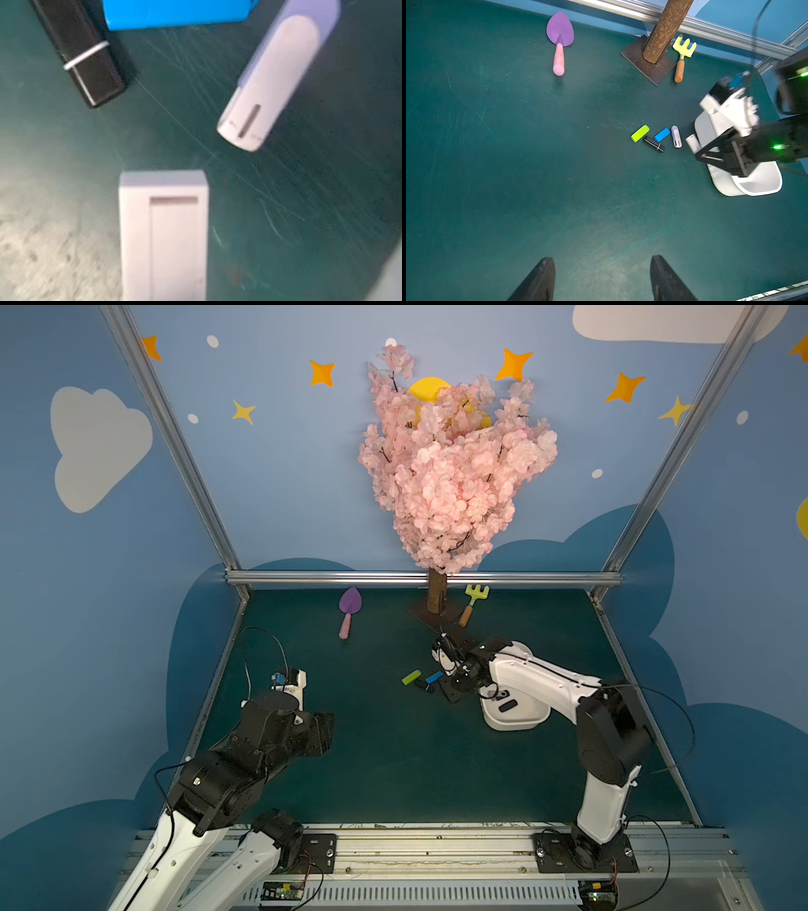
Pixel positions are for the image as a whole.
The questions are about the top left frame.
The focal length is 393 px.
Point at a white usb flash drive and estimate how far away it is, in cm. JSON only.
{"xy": [162, 258], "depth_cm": 8.2}
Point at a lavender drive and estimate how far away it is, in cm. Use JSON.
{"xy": [279, 64], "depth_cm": 14.3}
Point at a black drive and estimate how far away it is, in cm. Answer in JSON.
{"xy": [70, 25], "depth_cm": 14.2}
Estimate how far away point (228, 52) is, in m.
0.15
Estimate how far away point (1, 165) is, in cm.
15.8
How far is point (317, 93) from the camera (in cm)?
15.4
